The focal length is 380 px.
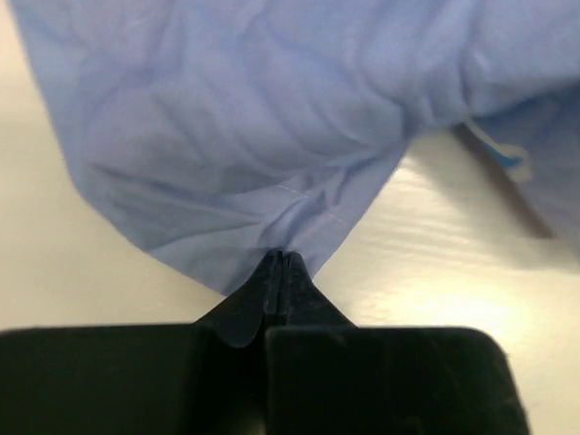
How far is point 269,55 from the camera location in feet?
0.479

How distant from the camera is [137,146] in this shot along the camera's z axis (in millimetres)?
151

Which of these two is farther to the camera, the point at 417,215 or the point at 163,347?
the point at 417,215

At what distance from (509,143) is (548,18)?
4.3cm

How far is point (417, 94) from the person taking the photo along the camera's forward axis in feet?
0.443

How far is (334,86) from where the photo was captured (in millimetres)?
139

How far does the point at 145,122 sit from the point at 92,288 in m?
0.067

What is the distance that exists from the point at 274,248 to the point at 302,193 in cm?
2.5

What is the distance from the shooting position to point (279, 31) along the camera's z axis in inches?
5.77

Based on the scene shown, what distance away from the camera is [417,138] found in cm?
15.2

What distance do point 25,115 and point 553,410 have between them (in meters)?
0.249

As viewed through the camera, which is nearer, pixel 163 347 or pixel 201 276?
pixel 163 347

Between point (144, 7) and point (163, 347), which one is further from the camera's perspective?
point (144, 7)

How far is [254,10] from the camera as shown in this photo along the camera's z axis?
0.148 m

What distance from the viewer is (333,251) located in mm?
154

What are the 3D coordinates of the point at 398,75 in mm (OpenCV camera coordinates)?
(38, -50, 133)

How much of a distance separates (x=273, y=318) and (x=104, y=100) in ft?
0.402

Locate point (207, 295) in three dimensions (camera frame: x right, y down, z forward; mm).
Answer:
(-34, 32, 159)

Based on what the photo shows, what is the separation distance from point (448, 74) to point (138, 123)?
117 millimetres

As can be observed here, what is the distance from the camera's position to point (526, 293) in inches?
5.85

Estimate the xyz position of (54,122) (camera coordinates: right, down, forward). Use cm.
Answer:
(-9.5, -3.9, 15.6)
